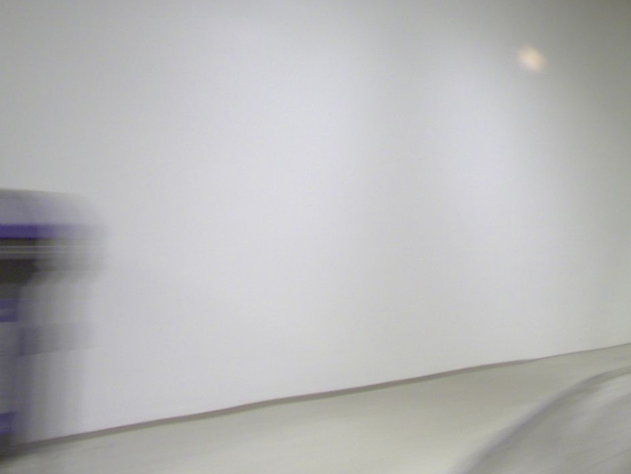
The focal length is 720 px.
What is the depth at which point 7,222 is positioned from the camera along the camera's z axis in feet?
10.7

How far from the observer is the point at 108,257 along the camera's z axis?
4.67m

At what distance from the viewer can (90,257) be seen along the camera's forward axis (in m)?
4.61

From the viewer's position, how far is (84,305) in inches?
182

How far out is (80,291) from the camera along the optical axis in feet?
15.0
